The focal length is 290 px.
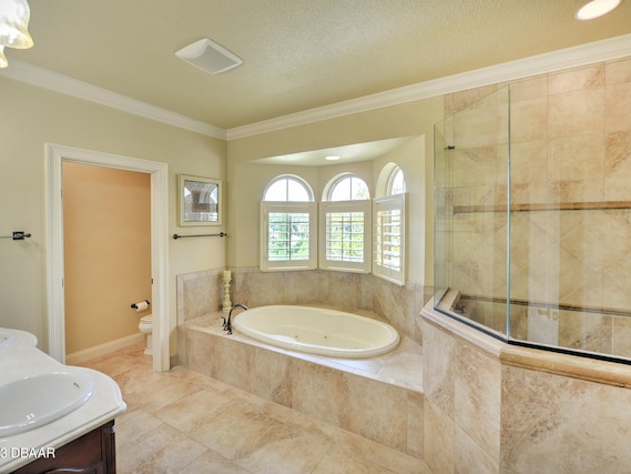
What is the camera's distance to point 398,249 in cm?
272

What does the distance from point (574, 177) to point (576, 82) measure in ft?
1.97

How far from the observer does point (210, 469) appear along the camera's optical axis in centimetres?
177

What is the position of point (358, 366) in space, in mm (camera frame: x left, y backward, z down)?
(-318, -2105, 948)

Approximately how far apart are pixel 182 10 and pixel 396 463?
9.28 ft

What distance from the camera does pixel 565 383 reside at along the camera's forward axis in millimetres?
1118

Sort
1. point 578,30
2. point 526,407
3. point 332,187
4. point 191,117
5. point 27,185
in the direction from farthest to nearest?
point 332,187
point 191,117
point 27,185
point 578,30
point 526,407

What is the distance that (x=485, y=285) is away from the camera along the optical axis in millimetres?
2054

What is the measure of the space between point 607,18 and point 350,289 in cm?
287

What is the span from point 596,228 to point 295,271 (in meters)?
2.75

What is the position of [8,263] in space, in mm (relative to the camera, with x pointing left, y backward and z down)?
(2065, -1988, 178)

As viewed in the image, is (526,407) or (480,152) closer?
(526,407)

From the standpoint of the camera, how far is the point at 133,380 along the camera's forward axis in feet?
9.12

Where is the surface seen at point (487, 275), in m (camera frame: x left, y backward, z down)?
(-1.26, -2.08, 0.28)

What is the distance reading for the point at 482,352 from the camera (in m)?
1.33

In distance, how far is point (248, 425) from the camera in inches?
84.6

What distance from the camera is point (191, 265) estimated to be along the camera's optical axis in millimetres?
3126

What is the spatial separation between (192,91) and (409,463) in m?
3.13

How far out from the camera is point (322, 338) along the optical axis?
126 inches

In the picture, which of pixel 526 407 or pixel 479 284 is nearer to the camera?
pixel 526 407

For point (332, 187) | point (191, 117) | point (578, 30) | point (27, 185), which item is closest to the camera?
point (578, 30)

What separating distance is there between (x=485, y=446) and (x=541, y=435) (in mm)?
256
